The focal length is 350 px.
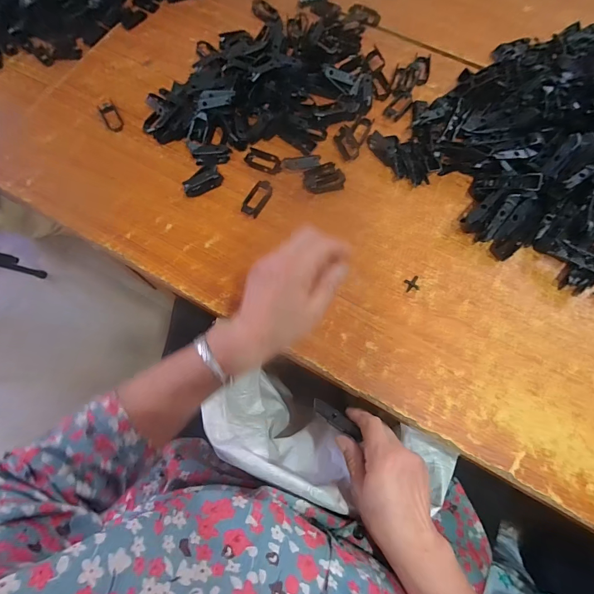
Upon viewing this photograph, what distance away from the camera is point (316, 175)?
0.449m

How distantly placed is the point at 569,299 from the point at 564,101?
24.6 centimetres

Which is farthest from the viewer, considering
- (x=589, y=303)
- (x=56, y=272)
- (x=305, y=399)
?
(x=56, y=272)

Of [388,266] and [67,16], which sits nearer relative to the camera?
[388,266]

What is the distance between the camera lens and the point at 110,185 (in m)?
0.456

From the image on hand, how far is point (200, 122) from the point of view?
1.504 feet

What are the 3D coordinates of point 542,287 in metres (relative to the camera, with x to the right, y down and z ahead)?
(0.294, -0.012, 0.407)

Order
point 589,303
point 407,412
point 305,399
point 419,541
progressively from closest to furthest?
point 419,541 → point 407,412 → point 589,303 → point 305,399

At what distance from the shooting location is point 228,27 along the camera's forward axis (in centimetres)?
55.5

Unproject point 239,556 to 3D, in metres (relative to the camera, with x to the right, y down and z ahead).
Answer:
(-0.039, 0.177, 0.230)

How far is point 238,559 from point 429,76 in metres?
0.628

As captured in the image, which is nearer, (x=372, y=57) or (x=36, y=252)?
(x=372, y=57)

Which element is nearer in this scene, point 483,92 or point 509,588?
point 483,92

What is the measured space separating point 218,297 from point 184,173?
183 millimetres

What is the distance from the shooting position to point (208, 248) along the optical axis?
430mm

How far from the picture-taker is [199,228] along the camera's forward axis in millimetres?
442

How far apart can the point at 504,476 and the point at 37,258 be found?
52.26 inches

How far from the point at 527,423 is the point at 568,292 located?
16.6cm

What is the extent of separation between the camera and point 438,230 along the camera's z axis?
436 mm

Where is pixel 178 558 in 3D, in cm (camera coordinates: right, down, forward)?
(-7.4, 16.3, 21.1)

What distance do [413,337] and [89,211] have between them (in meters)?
0.427

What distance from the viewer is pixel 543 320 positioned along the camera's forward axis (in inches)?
15.37

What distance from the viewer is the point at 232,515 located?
256 millimetres
